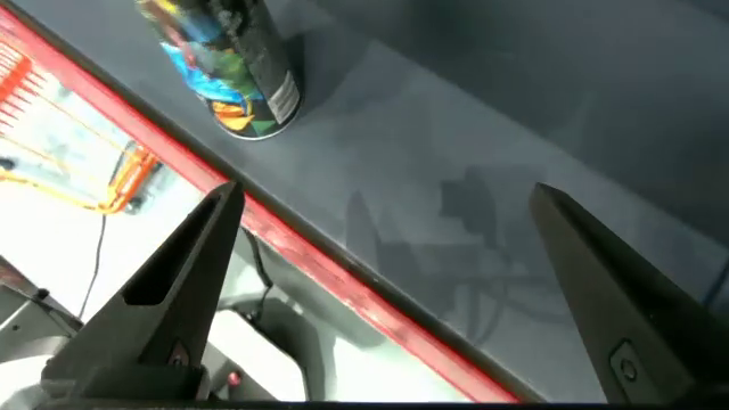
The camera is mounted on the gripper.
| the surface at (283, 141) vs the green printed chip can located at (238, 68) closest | the green printed chip can located at (238, 68) |
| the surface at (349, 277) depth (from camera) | 25 cm |
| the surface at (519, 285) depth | 24 cm |
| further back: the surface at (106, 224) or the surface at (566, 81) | the surface at (106, 224) |
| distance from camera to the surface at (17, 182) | 131 cm |
